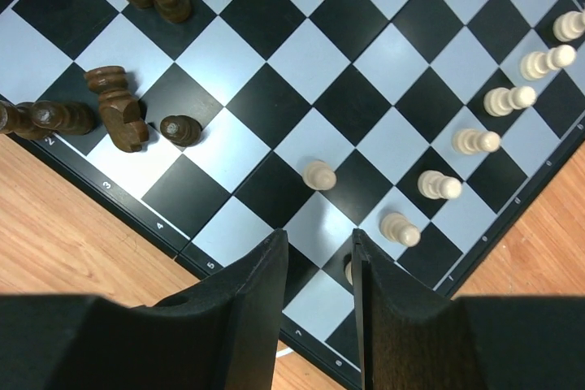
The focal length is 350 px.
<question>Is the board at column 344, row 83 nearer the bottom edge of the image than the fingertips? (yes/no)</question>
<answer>No</answer>
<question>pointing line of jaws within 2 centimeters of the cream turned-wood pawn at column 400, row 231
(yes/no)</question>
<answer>No</answer>
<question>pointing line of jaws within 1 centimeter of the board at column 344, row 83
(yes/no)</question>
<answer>No</answer>
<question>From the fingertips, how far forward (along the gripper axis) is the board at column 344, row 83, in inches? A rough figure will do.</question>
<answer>3 inches</answer>
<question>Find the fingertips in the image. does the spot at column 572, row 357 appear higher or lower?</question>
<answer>Lower</answer>
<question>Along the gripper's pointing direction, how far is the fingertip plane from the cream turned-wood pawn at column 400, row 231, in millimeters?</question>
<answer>20 millimeters</answer>
